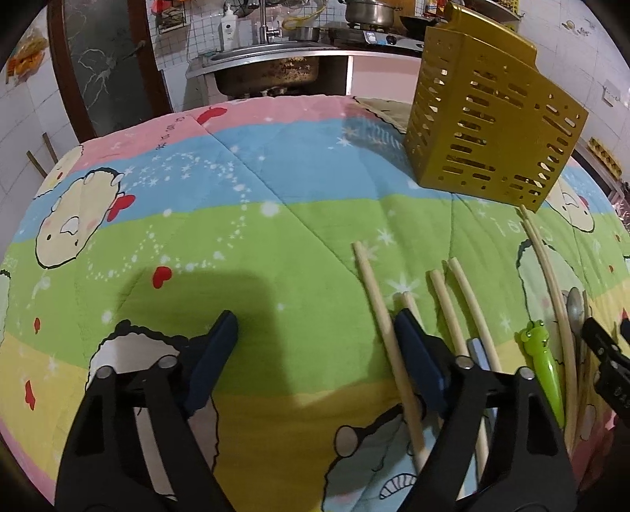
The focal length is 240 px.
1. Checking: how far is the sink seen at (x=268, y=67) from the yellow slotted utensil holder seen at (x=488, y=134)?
35.1 in.
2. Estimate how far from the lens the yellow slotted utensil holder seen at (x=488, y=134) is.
5.1 in.
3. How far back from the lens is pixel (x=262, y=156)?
7.4 in.
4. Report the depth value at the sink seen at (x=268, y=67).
28.0 in.
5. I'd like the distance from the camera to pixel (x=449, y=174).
6.6 in.
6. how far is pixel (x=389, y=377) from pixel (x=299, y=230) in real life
3.8 in.
